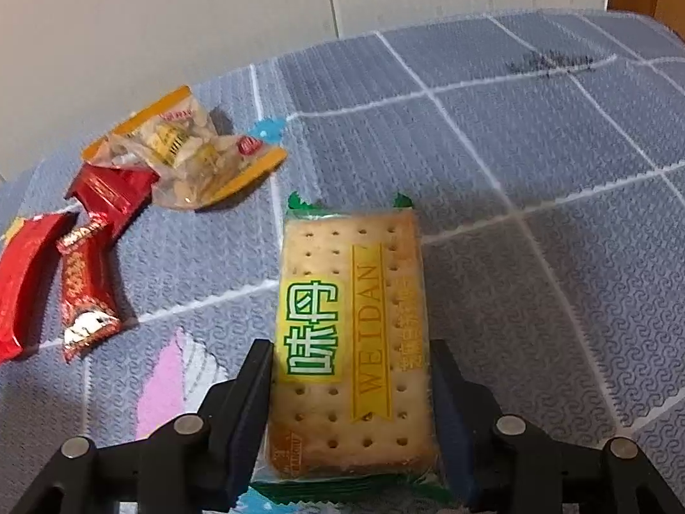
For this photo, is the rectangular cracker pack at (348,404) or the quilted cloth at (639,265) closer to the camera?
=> From the camera's viewpoint, the closer of the rectangular cracker pack at (348,404) and the quilted cloth at (639,265) is the rectangular cracker pack.
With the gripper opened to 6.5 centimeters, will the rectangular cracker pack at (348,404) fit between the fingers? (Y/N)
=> Y
